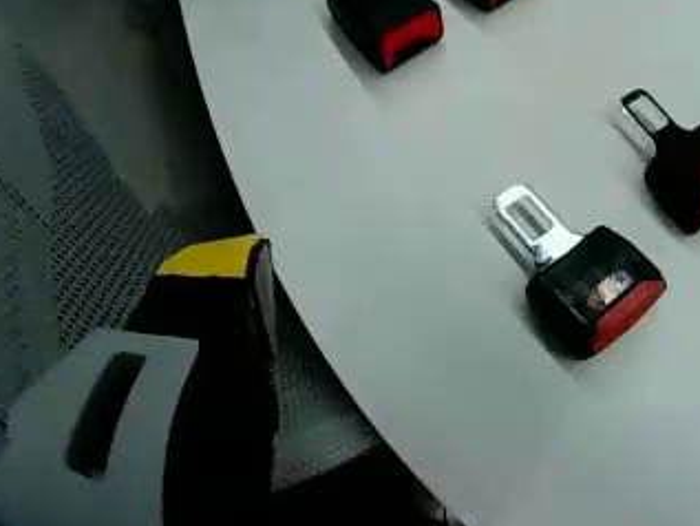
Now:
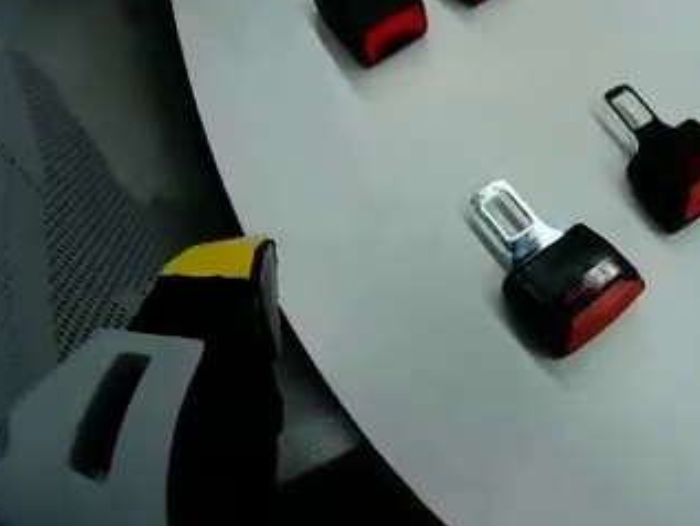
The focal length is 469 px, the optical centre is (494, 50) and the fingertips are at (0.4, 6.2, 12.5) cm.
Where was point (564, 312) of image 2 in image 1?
[589, 314]
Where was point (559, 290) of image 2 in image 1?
[583, 292]
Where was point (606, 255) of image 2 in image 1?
[629, 256]
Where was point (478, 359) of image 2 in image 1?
[500, 363]
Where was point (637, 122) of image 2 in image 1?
[653, 126]
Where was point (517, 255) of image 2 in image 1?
[540, 258]
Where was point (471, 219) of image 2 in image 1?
[492, 224]
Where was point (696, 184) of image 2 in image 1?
out of view
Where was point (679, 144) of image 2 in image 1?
[695, 147]
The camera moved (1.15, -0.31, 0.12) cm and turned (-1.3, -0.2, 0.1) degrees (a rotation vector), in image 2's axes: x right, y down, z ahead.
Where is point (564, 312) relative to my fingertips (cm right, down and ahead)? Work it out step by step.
In image 1: (589, 314)
Lens distortion: too large to triangulate
Estimated depth ~ 17.5 cm
Right of the camera ~ 3.0 cm
Down from the camera ~ 11.1 cm
Offset = (right, down, depth) - fingertips = (3.0, 11.1, 17.5) - (0.4, 6.2, 12.5) = (2.6, 4.9, 5.0) cm
Is that point where the fingertips would close? no
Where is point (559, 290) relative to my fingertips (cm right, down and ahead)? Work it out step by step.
In image 1: (583, 292)
Lens distortion: too large to triangulate
Estimated depth ~ 18.2 cm
Right of the camera ~ 2.8 cm
Down from the camera ~ 10.3 cm
Offset = (right, down, depth) - fingertips = (2.8, 10.3, 18.2) - (0.4, 6.2, 12.5) = (2.4, 4.1, 5.7) cm
Is that point where the fingertips would close? no
